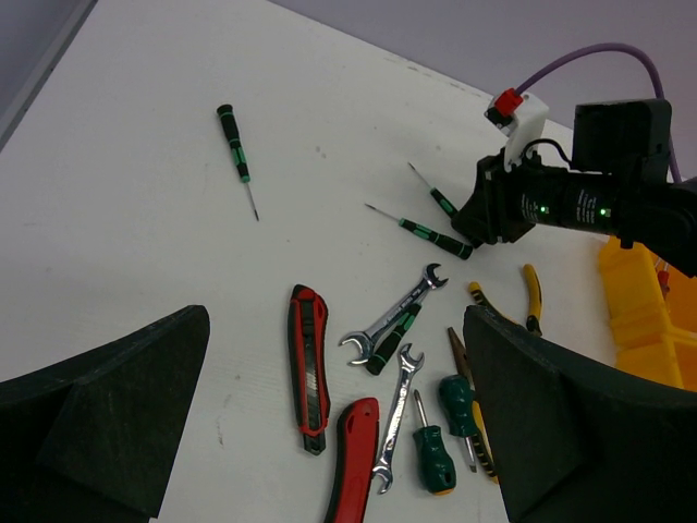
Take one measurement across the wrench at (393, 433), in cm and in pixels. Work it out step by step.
Real size ≈ 13.5 cm
Opposite edges: (380, 494), (411, 357)
Apparent size = √((411 − 380)² + (494 − 357)²) = 140 px
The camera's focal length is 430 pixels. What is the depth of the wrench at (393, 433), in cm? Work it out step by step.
Distance = focal length × real size / apparent size = 430 × 13.5 / 140 = 41.5 cm
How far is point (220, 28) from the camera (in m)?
0.552
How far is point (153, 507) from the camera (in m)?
0.109
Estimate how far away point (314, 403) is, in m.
0.386
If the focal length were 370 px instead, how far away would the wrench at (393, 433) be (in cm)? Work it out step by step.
Distance = focal length × real size / apparent size = 370 × 13.5 / 140 = 35.7 cm
